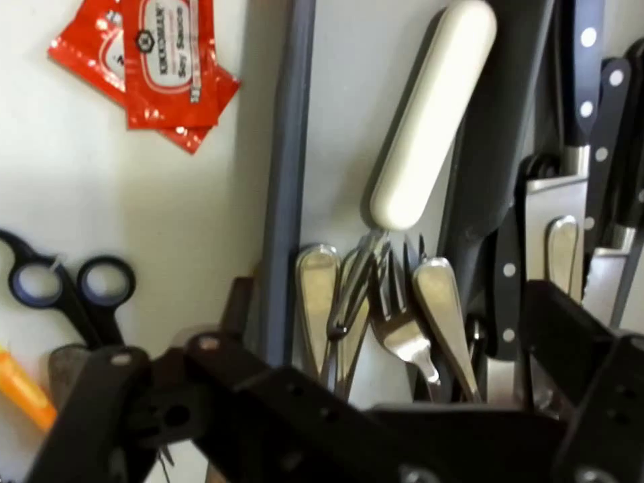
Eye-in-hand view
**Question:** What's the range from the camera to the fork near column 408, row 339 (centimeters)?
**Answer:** The camera is 28.8cm from the fork near column 408, row 339.

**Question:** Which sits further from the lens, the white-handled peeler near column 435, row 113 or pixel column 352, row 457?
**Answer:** The white-handled peeler near column 435, row 113, by depth.

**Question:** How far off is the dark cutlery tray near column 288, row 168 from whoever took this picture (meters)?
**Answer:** 0.233m from the camera.

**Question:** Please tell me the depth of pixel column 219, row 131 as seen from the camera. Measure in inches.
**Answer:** It's roughly 9.6in from the lens.

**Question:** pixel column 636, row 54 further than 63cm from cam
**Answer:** no

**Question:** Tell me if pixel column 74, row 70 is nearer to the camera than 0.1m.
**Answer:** no

